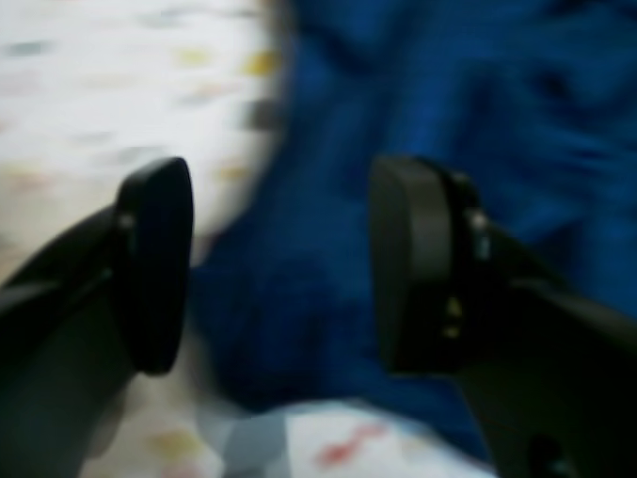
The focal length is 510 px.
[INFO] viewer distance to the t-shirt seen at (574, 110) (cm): 21.5
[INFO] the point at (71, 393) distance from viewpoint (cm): 7.5
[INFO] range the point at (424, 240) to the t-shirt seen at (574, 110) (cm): 16.6
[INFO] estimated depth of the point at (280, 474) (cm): 16.8
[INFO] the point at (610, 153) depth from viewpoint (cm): 21.4
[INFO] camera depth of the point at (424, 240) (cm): 8.5
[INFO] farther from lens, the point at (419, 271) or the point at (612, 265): point at (612, 265)
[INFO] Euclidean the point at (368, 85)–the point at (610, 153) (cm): 10.3
